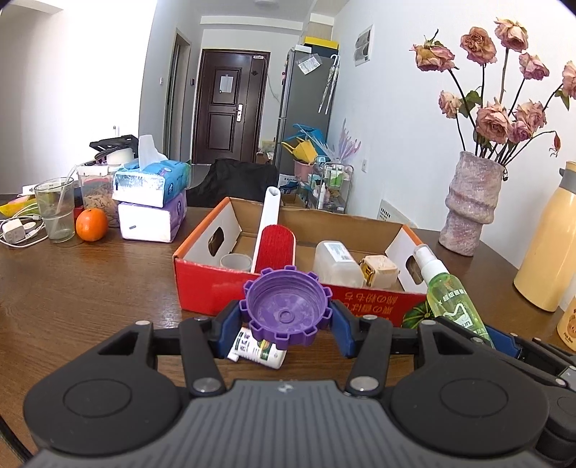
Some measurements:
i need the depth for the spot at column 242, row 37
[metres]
In this image, the depth of the spot at column 242, row 37 is roughly 3.51 m.
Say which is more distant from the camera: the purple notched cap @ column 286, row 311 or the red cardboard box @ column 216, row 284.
For the purple notched cap @ column 286, row 311 versus the red cardboard box @ column 216, row 284, the deeper object is the red cardboard box.
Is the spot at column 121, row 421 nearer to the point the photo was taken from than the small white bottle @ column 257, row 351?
Yes
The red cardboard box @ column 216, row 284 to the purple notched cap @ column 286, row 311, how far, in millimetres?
The Euclidean distance from the red cardboard box @ column 216, row 284 to the purple notched cap @ column 286, row 311 measures 139 mm.
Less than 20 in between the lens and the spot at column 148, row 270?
Yes
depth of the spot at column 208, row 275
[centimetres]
Measured from the camera, the spot at column 208, row 275 is 26 cm away.
